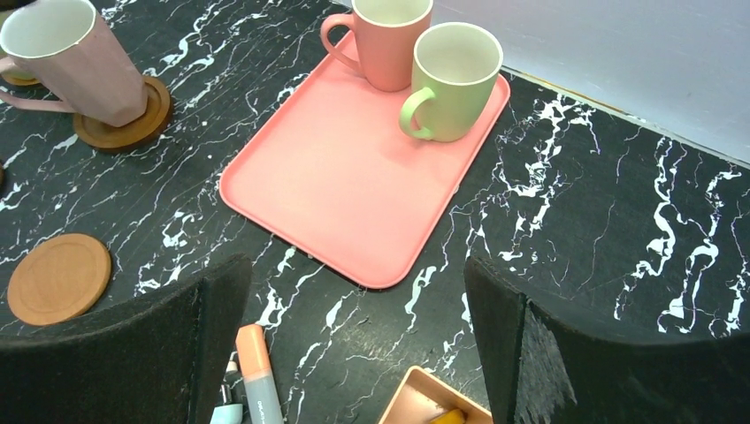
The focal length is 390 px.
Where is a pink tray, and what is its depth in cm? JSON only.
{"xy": [345, 185], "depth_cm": 40.8}
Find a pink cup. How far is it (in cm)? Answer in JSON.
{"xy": [103, 84], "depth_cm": 37.5}
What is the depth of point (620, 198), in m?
0.403
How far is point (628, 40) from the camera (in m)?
0.405
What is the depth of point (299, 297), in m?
0.360
